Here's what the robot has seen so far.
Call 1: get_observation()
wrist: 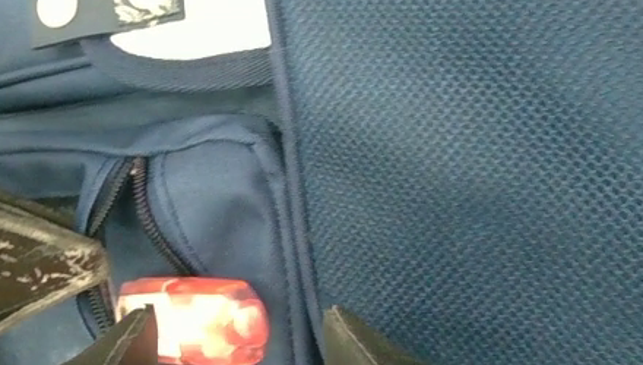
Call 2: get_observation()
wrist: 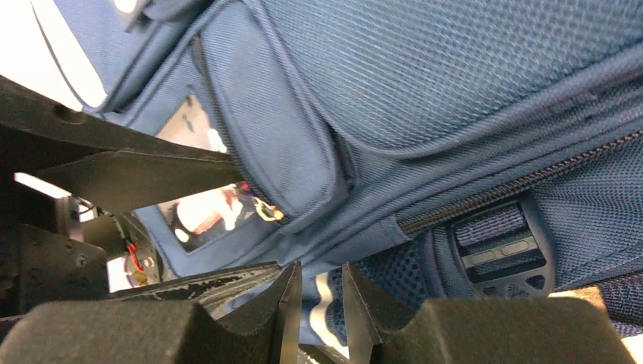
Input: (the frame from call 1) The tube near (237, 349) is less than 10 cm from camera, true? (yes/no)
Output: no
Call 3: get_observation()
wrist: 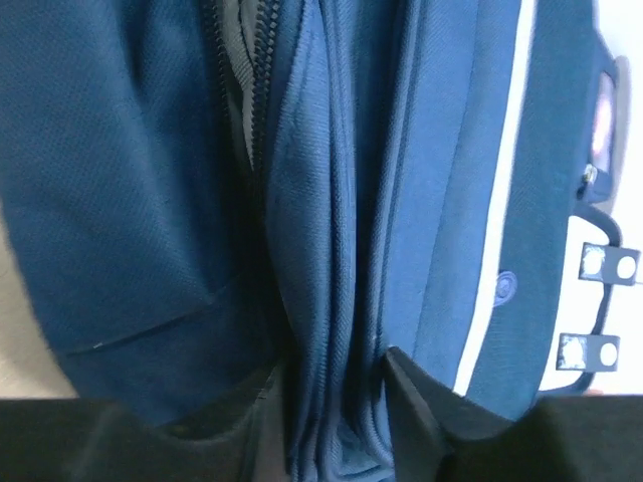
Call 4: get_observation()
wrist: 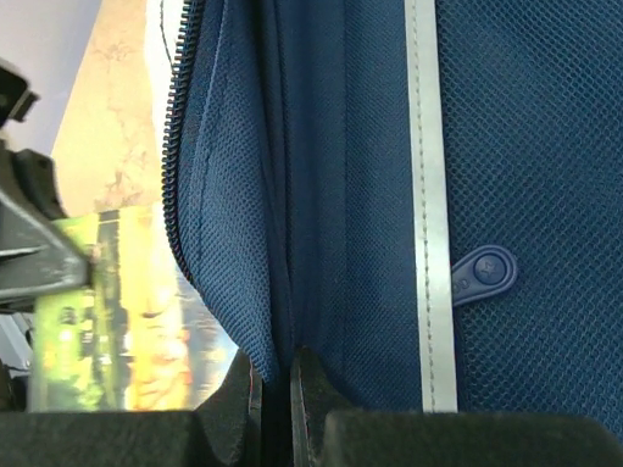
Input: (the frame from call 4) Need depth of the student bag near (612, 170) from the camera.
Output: That's 19 cm.
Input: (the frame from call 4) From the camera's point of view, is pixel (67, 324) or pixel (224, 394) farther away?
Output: Pixel (67, 324), I'd say.
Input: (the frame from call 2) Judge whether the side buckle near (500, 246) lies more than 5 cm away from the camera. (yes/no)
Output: yes
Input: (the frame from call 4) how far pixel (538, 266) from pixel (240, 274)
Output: Somewhere around 11 cm.
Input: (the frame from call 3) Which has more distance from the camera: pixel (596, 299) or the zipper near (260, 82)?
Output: Pixel (596, 299) is the more distant one.
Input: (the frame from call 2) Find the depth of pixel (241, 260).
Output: Its depth is about 19 cm.
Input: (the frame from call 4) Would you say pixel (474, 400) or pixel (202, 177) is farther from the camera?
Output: Pixel (474, 400), I'd say.
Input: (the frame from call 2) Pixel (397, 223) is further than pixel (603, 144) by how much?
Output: 4 cm farther.
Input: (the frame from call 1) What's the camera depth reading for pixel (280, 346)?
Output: The camera is 18 cm from pixel (280, 346).
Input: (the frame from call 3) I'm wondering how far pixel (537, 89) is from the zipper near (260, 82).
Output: Looks like 15 cm.
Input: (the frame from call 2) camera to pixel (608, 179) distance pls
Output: Maybe 8 cm.
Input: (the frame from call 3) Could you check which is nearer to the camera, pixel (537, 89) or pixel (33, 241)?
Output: Pixel (33, 241), by the look of it.
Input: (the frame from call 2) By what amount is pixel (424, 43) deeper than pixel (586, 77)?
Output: by 2 cm
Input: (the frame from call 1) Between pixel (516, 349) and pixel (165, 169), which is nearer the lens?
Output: I'd say pixel (516, 349).
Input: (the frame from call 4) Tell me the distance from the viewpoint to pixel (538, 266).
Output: It's roughly 18 cm from the lens.
